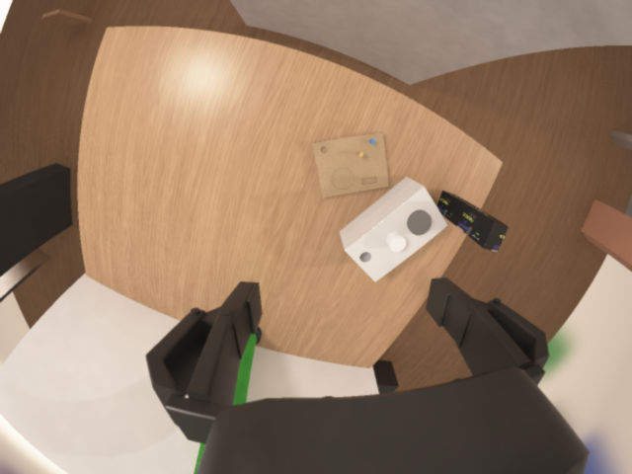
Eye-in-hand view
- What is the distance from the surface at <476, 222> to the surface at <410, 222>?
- 11.4 cm
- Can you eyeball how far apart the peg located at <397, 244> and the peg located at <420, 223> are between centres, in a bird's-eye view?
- 5.2 cm
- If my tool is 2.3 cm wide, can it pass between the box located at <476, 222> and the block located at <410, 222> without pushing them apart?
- no
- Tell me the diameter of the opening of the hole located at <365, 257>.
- 2.1 cm
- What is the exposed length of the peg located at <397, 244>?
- 1.9 cm
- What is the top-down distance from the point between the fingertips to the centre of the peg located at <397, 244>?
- 14.9 cm
